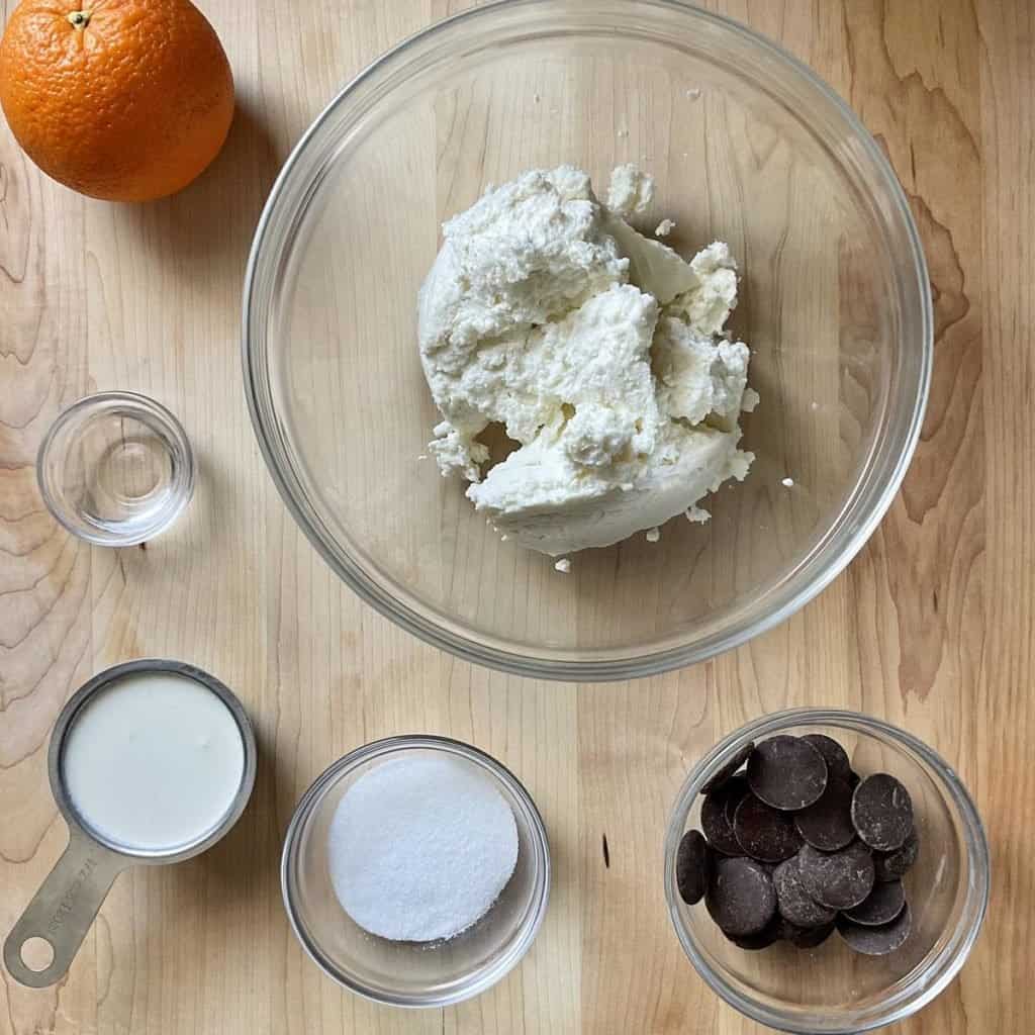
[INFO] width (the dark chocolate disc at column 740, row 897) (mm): 28
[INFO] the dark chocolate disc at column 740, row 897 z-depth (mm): 631
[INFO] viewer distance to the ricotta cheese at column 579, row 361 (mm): 598
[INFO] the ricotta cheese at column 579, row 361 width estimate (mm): 125
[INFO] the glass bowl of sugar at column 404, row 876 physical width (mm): 98
